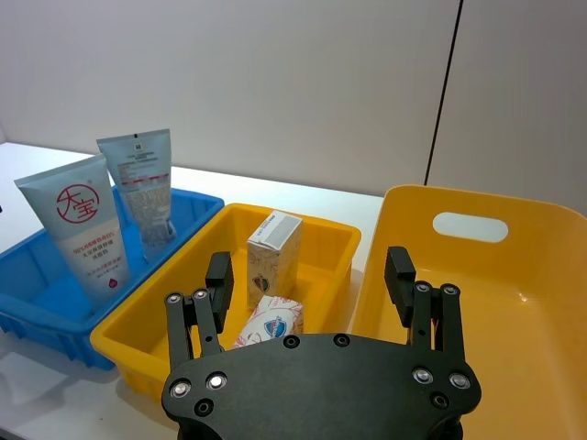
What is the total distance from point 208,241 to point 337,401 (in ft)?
1.115

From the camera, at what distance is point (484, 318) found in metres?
0.383

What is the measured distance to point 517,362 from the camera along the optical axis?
13.33 inches

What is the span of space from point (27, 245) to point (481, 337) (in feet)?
1.692

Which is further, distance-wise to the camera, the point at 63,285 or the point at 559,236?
the point at 63,285

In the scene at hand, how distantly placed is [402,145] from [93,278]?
0.451 m

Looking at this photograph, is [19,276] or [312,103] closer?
[19,276]

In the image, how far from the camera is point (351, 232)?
1.376 ft

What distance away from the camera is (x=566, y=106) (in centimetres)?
45.3

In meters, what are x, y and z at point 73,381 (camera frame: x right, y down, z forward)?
(-0.211, 0.155, 0.339)

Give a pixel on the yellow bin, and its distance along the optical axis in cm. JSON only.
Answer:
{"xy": [514, 302], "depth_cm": 39.9}

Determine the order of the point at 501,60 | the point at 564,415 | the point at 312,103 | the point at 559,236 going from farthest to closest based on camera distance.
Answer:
1. the point at 312,103
2. the point at 501,60
3. the point at 559,236
4. the point at 564,415

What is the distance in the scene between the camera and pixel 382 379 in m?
0.108

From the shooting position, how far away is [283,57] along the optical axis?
53.6 centimetres

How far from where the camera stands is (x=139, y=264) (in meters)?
0.477

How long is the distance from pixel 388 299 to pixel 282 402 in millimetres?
323

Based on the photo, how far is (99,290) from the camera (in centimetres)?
37.8

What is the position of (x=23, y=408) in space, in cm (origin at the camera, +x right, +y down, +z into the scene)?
(-24.3, 17.0, 31.9)
